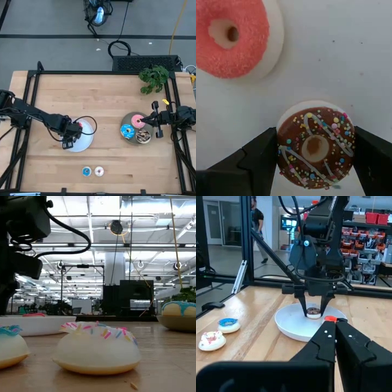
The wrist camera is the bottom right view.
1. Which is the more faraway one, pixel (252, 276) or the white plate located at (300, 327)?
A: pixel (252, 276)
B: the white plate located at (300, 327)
A
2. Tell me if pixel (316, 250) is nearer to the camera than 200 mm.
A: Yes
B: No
B
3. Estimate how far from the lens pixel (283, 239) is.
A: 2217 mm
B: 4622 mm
B
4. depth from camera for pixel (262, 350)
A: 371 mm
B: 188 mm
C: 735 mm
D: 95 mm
A
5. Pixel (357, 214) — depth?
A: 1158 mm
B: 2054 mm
B
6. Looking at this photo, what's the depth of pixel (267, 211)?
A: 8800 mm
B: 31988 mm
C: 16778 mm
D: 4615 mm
D
